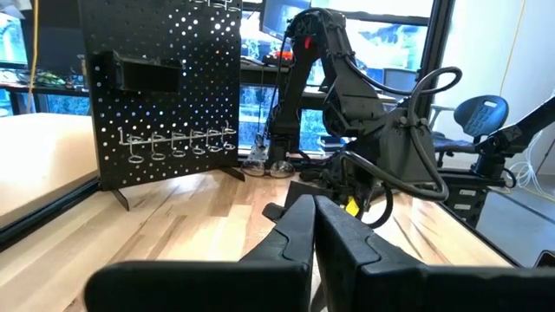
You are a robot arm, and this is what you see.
The depth at point (342, 216) is 84 mm.
The estimated depth of point (381, 65) from the camera is 3282 mm.
The image puts point (521, 175) at a depth of 3237 mm.
From the lens, point (238, 55) is about 616 mm away.
The camera sees point (25, 198) at a depth of 512 mm.
